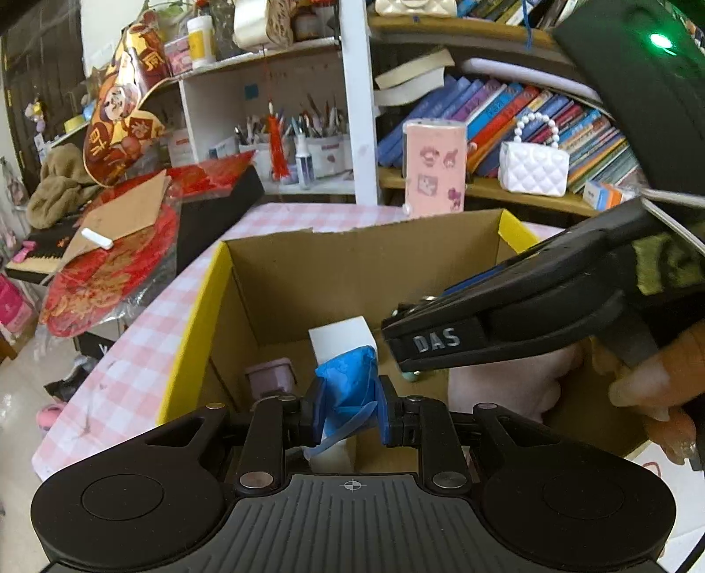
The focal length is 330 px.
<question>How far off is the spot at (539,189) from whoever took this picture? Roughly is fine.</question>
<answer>Its depth is about 0.46 metres.</answer>
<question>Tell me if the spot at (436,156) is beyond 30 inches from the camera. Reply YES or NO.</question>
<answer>NO</answer>
